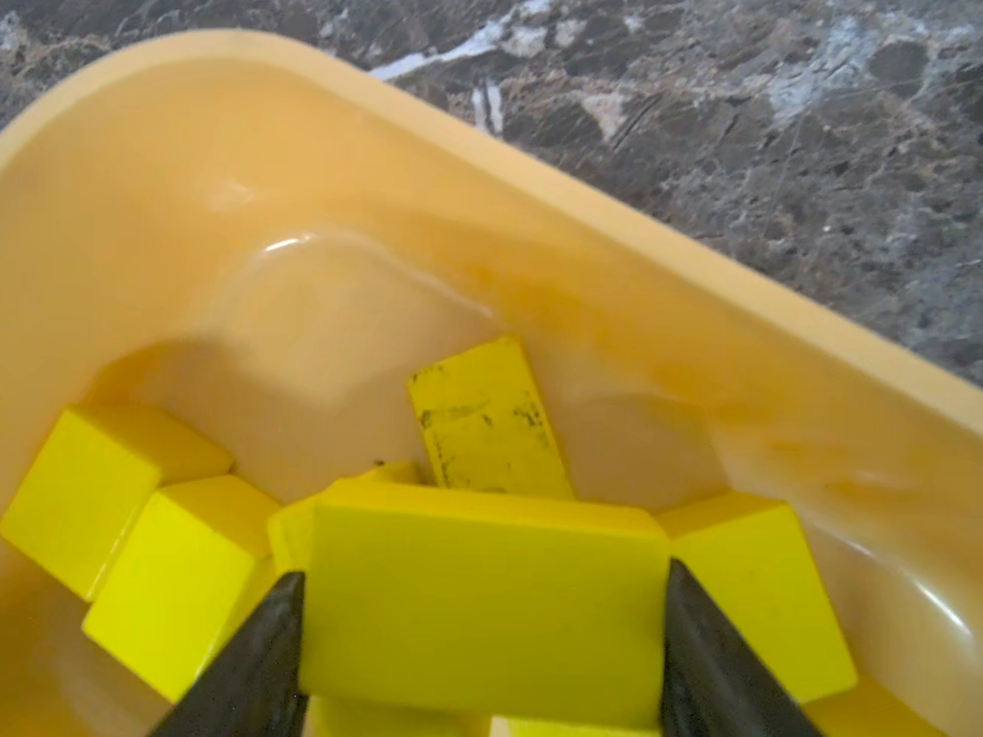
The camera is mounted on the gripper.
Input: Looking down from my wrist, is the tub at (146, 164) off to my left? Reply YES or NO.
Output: YES
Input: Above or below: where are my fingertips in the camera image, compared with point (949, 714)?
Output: above
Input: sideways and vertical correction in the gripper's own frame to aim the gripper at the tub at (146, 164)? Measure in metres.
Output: left: 0.072 metres, up: 0.063 metres
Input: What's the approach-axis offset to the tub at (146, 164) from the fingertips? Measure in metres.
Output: about 0.047 metres
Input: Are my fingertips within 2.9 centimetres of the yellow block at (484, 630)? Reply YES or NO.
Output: YES
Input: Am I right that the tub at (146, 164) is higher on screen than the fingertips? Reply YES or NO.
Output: YES
